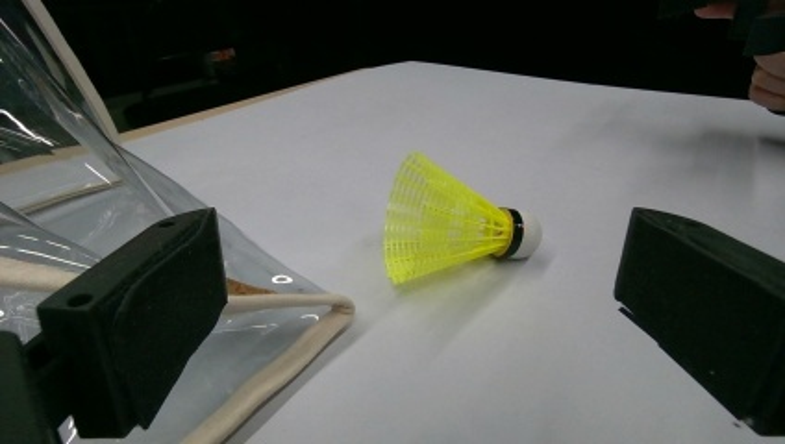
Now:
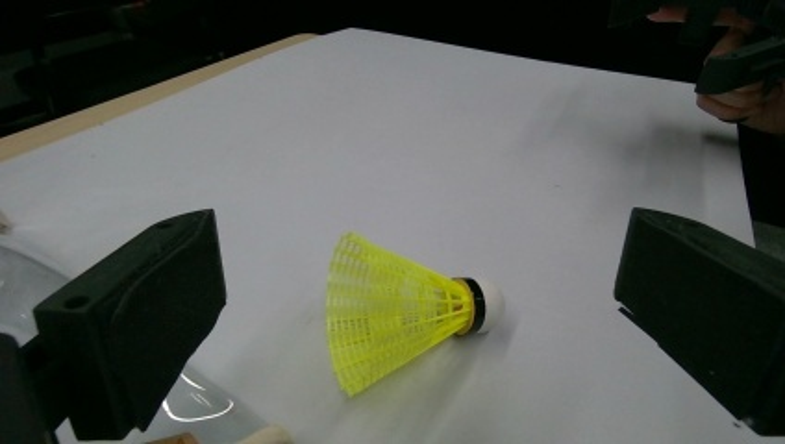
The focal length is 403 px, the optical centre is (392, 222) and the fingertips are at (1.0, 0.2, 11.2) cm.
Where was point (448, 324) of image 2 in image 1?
[488, 245]
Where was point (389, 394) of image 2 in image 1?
[435, 295]
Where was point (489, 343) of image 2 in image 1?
[527, 269]
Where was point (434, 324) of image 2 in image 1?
[475, 242]
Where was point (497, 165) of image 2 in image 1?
[540, 154]
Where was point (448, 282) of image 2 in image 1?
[494, 210]
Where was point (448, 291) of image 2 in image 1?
[493, 217]
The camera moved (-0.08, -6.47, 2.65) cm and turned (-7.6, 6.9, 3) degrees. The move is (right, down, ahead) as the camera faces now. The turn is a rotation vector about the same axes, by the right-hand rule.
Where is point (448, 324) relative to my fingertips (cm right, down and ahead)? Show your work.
Same point in image 1: (488, 245)
Lens distortion: small
Without the rotation = (488, 245) rotated by (7.6, -6.9, -3) degrees = (438, 188)
Disparity in y = 188 - 324 = -136 px
Pixels from centre = 188 - 222 = -34 px
Depth = (focal length * move down - pixels from centre * move ahead) / disparity = (403 * (-6.47) - (-34) * 2.65) / (-136) = (-2607.41 - (-90.1)) / (-136) = -2517.31 / (-136) = 18.5 cm
Right of the camera = (x - centre x) * depth / focal length = (448 - 392) * 18.5 / 403 = 2.6 cm
Down from the camera = (y - centre y) * depth / focal length = (324 - 222) * 18.5 / 403 = 4.7 cm
Offset = (right, down, depth) - fingertips = (2.6, 4.7, 18.5) - (1.0, 0.2, 11.2) = (1.6, 4.5, 7.3) cm
Between the fingers? no
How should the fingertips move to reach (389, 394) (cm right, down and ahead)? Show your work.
Same point in image 1: (435, 295)
Lens distortion: small
Without the rotation = (435, 295) rotated by (7.6, -6.9, -3) degrees = (388, 239)
Disparity in y = 239 - 394 = -155 px
Pixels from centre = 239 - 222 = 17 px
Depth = (focal length * move down - pixels from centre * move ahead) / disparity = (403 * (-6.47) - 17 * 2.65) / (-155) = (-2607.41 - 45.05) / (-155) = -2652.46 / (-155) = 17.1 cm
Right of the camera = (x - centre x) * depth / focal length = (389 - 392) * 17.1 / 403 = -0.1 cm
Down from the camera = (y - centre y) * depth / focal length = (394 - 222) * 17.1 / 403 = 7.3 cm
Offset = (right, down, depth) - fingertips = (-0.1, 7.3, 17.1) - (1.0, 0.2, 11.2) = (-1.1, 7.1, 5.9) cm
Between the fingers? no
